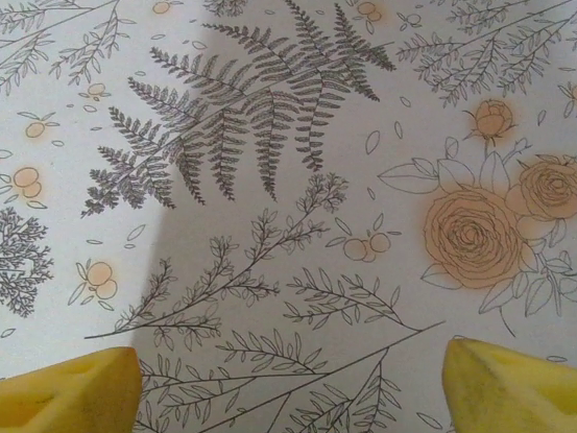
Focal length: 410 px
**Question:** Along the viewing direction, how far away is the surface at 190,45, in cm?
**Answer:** 20.2 centimeters

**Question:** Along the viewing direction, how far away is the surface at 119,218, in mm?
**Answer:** 173 millimeters

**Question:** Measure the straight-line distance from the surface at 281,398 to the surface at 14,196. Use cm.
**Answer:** 14.5 centimeters

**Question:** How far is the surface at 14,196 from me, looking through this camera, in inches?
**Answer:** 7.0 inches

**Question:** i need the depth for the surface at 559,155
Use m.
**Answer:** 0.177 meters

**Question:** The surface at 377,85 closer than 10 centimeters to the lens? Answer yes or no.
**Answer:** no

